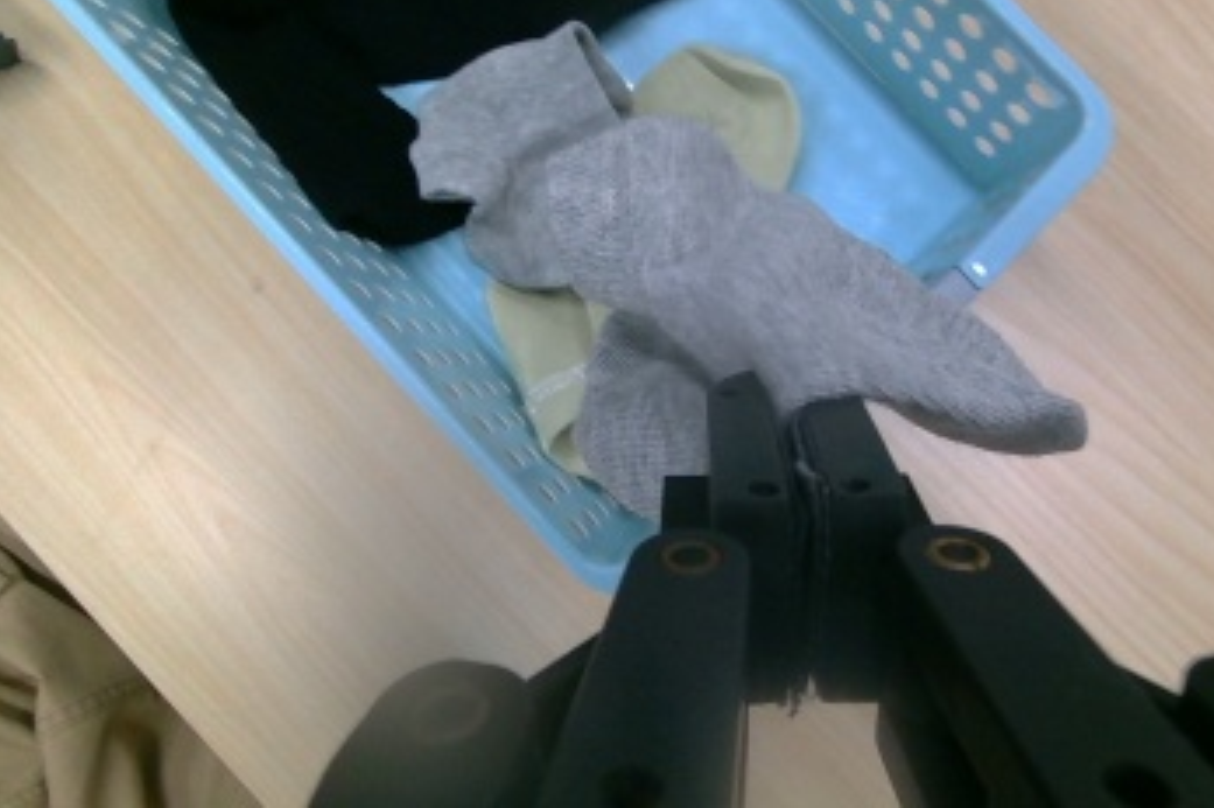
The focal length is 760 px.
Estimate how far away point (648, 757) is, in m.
0.048
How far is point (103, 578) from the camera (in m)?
0.328
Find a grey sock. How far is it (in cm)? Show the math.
Position in the image: (537, 96)
Edge pixels: (473, 256), (550, 35)
Apparent size = √((550 − 473)² + (256 − 35)²) = 234 px
Actual size ≈ 8.8 cm
Distance from the camera = focal length × actual size / apparent size = 760 × 8.8 / 234 = 28.6 cm
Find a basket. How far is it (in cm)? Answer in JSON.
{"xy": [953, 113], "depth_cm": 28.0}
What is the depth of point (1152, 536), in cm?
30.2
